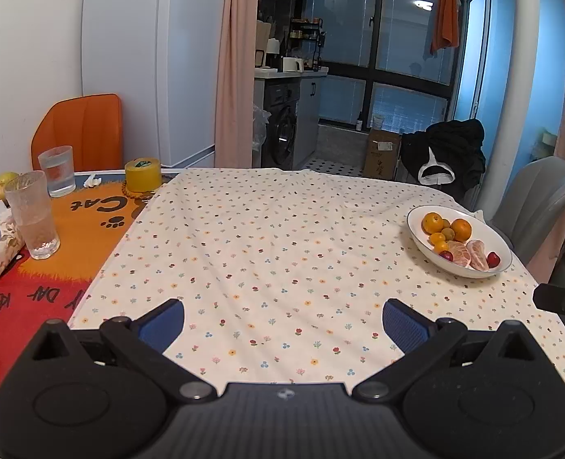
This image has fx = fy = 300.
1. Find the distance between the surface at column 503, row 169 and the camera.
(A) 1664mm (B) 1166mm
B
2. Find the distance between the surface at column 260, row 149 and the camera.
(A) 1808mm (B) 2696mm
A
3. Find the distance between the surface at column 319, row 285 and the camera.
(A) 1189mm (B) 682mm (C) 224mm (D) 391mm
D
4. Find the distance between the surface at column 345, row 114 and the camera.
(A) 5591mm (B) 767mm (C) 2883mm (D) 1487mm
C
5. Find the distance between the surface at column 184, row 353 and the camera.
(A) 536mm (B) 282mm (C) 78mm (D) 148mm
B
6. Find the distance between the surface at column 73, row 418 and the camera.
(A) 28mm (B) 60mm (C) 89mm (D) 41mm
D
